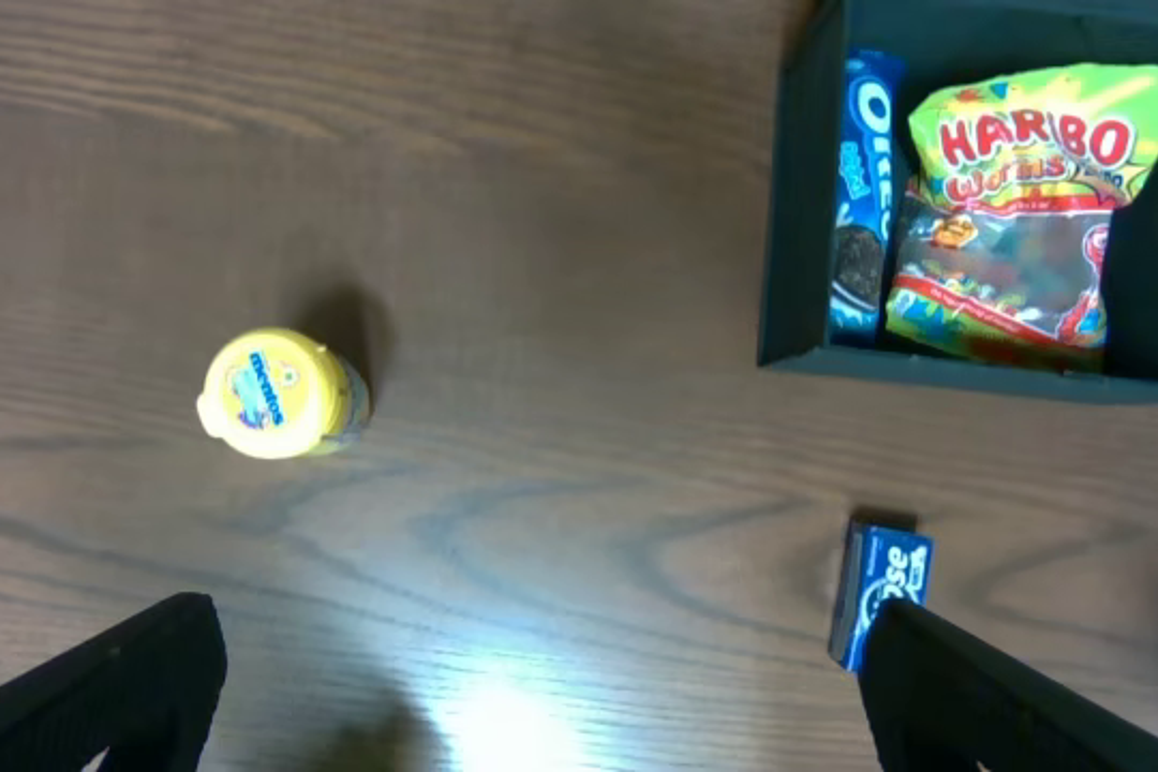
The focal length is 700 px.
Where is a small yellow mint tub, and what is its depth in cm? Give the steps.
Position in the image: (286, 395)
Edge pixels: (254, 455), (317, 343)
Size in the image = √((317 − 254)² + (455 − 343)²) = 129 px
Actual size ≈ 5.4 cm
Distance = focal length × actual size / size in the image = 700 × 5.4 / 129 = 29.3 cm
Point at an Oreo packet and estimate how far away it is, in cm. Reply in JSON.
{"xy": [867, 200], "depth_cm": 35.7}
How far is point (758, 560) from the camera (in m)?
0.386
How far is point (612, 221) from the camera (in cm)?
40.0
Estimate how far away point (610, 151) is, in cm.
40.3
